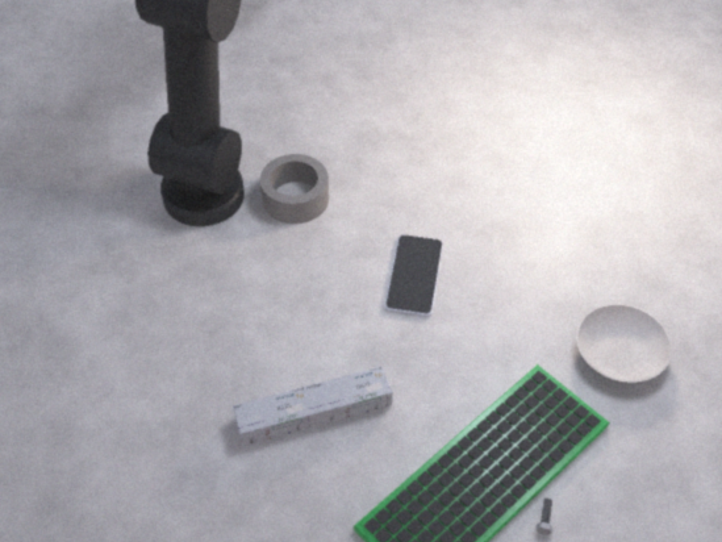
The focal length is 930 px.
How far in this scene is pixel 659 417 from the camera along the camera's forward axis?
1283 mm

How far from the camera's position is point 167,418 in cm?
127.8

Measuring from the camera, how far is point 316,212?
1.50 metres

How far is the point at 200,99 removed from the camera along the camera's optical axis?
1.36 meters

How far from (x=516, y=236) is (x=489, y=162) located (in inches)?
6.52

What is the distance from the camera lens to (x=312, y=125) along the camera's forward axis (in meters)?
1.64

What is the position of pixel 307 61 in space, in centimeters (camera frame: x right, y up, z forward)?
(-10.0, 38.7, 174.9)

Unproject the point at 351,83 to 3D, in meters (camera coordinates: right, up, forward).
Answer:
(-0.017, 0.339, 1.711)

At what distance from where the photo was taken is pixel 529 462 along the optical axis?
4.006 ft

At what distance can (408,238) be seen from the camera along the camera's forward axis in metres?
1.47

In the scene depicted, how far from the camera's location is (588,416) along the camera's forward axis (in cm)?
126.8

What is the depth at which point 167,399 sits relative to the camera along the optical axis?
129.8 centimetres

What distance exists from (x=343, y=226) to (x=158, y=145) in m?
0.31

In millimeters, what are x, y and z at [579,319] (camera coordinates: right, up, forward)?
(325, -71, 1387)
